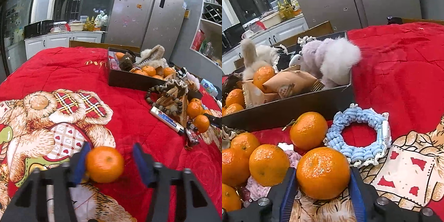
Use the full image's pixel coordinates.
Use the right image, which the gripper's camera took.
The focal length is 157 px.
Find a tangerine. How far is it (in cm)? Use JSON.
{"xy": [323, 173], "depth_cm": 10.0}
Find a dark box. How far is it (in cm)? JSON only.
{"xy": [282, 111], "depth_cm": 17.3}
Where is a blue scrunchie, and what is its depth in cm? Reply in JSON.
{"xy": [358, 134], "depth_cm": 14.8}
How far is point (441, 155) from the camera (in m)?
0.104
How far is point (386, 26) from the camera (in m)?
0.349
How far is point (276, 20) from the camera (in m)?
1.325
